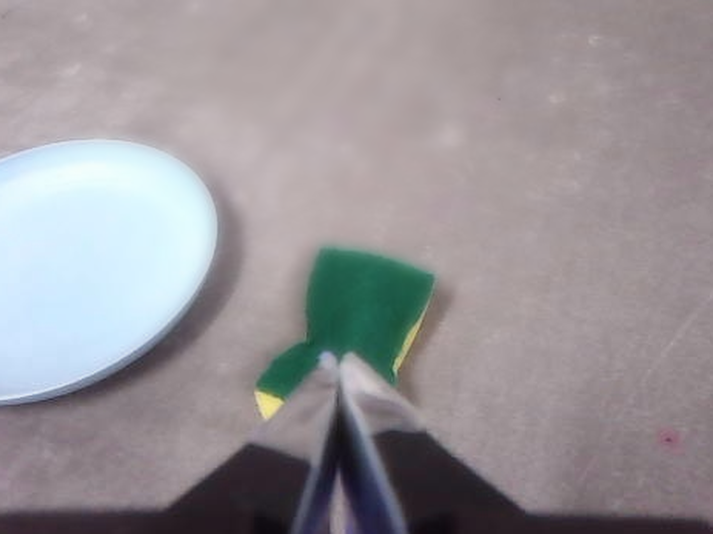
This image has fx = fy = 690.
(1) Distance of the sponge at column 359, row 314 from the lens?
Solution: 35.1 cm.
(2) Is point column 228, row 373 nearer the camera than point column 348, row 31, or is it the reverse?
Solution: Point column 228, row 373.
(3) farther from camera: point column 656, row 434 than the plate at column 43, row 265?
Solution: No.
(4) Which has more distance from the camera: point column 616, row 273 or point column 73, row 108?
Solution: Point column 73, row 108.
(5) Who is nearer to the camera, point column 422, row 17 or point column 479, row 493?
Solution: Point column 479, row 493.
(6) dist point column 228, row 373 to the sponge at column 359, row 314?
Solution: 8.1 cm.
